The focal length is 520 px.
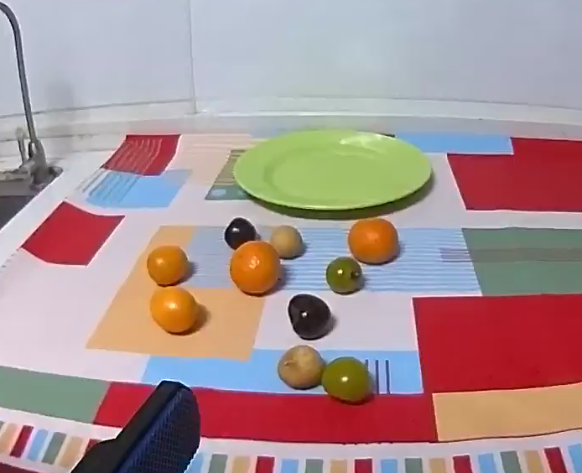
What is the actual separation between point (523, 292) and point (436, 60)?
36.7 centimetres

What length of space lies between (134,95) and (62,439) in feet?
1.746

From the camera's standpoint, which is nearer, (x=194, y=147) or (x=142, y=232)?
(x=142, y=232)

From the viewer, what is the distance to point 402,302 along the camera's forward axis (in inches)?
15.04

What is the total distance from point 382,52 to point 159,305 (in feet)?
1.445

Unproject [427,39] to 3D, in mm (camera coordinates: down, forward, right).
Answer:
(-253, 609, 165)

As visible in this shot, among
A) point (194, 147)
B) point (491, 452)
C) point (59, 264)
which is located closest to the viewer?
point (491, 452)

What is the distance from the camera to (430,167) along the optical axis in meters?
0.546

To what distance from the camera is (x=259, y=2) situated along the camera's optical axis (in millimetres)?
615

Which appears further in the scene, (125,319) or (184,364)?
(125,319)

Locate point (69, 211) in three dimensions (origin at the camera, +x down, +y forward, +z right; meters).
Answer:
(-0.026, 0.531, -0.246)

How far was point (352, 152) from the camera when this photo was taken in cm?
63.2

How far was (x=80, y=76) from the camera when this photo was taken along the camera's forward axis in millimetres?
696

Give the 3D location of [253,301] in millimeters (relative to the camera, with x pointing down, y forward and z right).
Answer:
(49, 396, -29)

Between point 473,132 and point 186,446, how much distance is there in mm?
627

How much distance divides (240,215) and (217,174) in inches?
4.55

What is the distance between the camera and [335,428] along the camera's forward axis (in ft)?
0.931

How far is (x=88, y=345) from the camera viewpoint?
359 millimetres

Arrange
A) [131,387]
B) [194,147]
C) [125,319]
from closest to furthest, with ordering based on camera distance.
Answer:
1. [131,387]
2. [125,319]
3. [194,147]

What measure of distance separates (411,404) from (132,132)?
1.874 feet

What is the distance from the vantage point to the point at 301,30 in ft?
2.058

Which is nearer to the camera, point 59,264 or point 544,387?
point 544,387

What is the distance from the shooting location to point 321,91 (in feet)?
2.183
